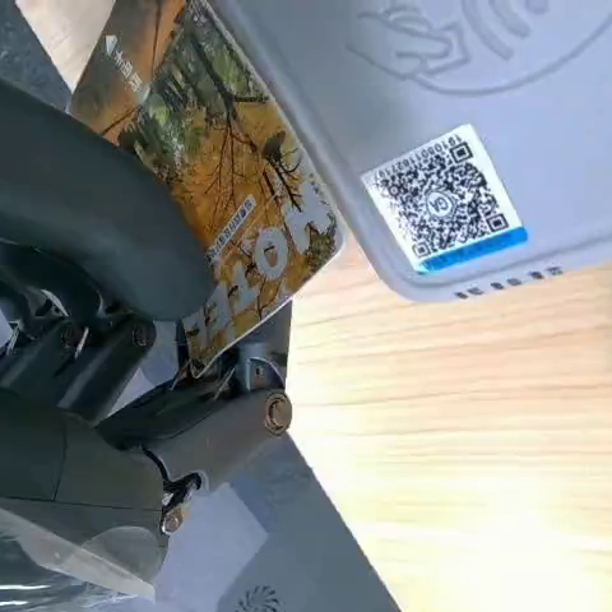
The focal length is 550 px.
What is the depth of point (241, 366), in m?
0.125
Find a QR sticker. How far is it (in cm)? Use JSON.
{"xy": [436, 190], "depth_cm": 10.3}
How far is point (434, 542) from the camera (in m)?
0.221
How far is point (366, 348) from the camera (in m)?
0.168
